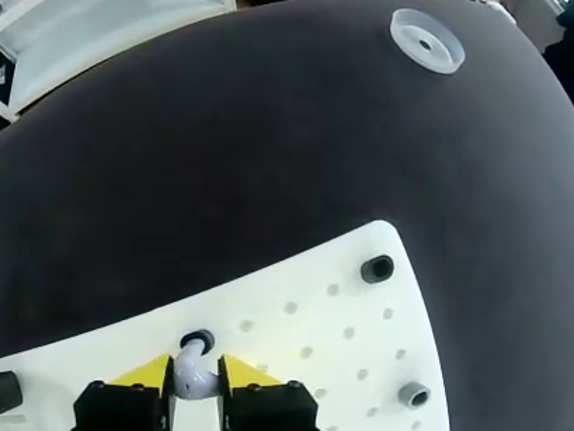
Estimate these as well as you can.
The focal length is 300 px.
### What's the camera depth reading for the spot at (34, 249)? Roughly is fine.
About 124 millimeters

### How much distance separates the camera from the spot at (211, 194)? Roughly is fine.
About 140 millimeters

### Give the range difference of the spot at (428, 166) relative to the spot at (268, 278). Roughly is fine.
About 32 millimeters

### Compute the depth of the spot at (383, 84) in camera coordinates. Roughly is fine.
About 170 millimeters

